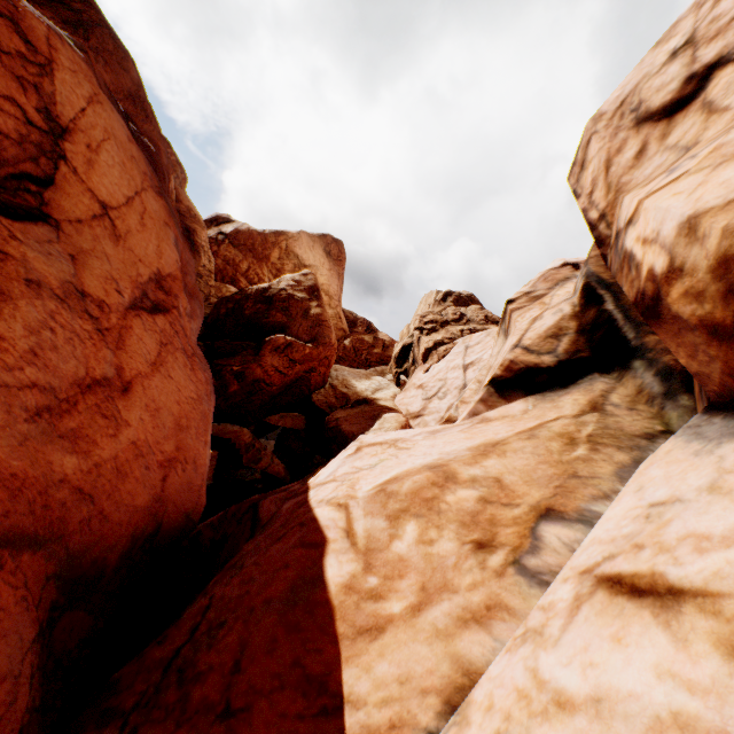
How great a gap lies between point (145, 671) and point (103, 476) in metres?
3.28

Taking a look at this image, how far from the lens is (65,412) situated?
20.2 ft

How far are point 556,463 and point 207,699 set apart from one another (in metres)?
5.78

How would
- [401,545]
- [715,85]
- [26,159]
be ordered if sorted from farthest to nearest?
[26,159]
[715,85]
[401,545]

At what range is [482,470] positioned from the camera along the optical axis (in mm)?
6125

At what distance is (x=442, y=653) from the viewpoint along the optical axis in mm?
4145

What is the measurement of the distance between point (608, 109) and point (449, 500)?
27.9ft

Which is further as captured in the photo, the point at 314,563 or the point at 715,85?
the point at 715,85

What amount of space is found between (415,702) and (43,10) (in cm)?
3507

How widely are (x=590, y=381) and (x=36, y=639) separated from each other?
33.4 feet

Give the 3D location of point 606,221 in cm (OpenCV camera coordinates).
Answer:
(473, -287, 727)

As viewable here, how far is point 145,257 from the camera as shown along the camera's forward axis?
9969mm

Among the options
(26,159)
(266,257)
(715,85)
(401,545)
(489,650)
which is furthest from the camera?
(266,257)

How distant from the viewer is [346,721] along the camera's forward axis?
3.84 m

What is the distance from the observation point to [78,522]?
6281mm

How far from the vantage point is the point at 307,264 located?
43438 mm

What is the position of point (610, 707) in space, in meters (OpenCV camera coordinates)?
(1.53, 2.13, 2.30)

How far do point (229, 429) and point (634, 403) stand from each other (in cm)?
2600

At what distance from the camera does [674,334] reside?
4215 mm

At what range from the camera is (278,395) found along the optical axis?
98.1ft

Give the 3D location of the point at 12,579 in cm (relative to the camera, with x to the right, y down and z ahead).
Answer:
(-452, 271, 467)

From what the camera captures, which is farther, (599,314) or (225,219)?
(225,219)

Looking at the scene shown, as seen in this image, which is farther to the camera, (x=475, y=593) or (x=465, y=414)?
(x=465, y=414)
